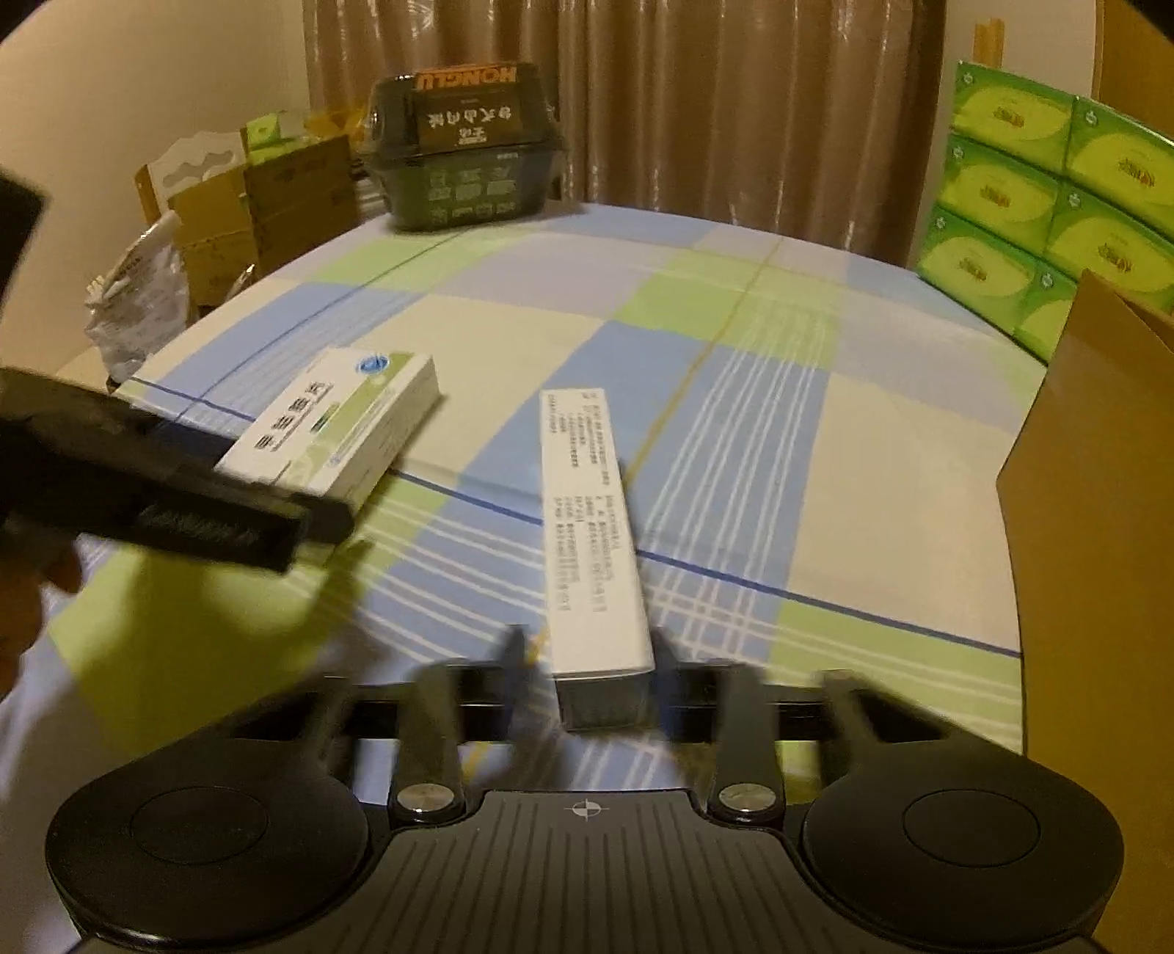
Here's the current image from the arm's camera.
**Question:** Please say which way the green-labelled box @ (988, 187) must be moved horizontally for it to be centred in this photo.
**Answer:** Left.

**Question:** If the green-labelled box @ (988, 187) stays put, which way does the slim white box @ (601, 647) go to reach it, right or left?
**Answer:** Right.

**Question:** depth check: moving the slim white box @ (601, 647) to the green-labelled box @ (988, 187), does it go closer to the camera or farther from it?
**Answer:** Farther.

